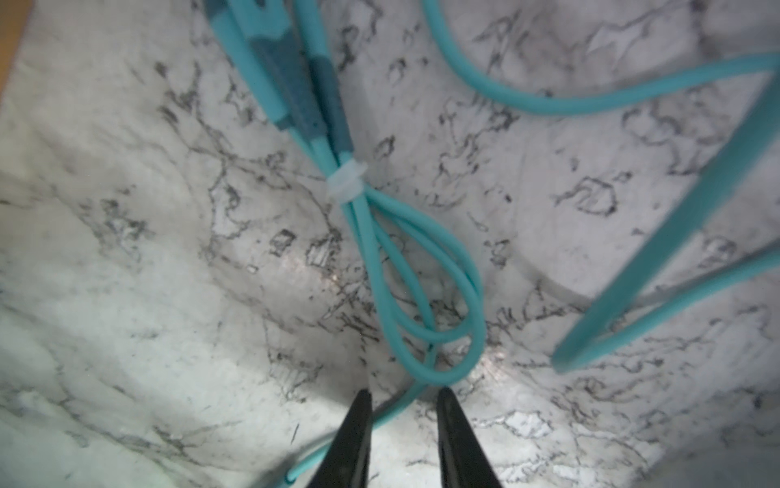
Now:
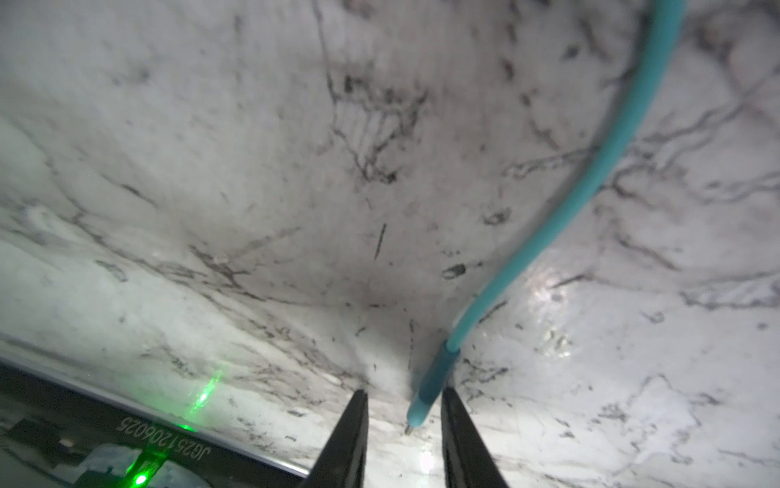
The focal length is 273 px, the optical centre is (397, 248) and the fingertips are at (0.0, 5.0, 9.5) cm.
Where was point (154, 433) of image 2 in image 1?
out of view
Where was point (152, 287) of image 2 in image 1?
[109, 452]
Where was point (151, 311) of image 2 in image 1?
[100, 470]
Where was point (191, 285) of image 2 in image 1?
[144, 453]
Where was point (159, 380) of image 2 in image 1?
out of view
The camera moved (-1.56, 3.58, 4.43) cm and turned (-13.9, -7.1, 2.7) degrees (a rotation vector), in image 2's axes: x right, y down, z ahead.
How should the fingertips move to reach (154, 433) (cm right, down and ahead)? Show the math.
Same point in image 1: out of view, so can't triangulate
Estimated depth ≈ 13.1 cm
Right of the camera ≈ -11.7 cm
Down from the camera ≈ 8.3 cm
Offset = (right, down, depth) − fingertips = (-11.7, 8.3, 13.1) − (0.0, 5.0, 9.5) = (-11.7, 3.3, 3.6) cm
Would the fingertips close on that exact spot? no
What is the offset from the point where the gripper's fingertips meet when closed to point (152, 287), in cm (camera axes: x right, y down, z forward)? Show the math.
Same point in image 1: (109, 452)
Lens distortion: small, but non-square pixels can throw off triangulation
Estimated depth ≈ 8.1 cm
Right of the camera = (x − centre x) × depth ÷ focal length = (152 − 397) × 8.1 ÷ 273 = -7.3 cm
Down from the camera = (y − centre y) × depth ÷ focal length = (287 − 248) × 8.1 ÷ 273 = 1.2 cm
Offset = (right, down, depth) − fingertips = (-7.3, 1.2, 8.1) − (0.0, 5.0, 9.5) = (-7.3, -3.8, -1.4) cm
Would the fingertips close on that exact spot? no
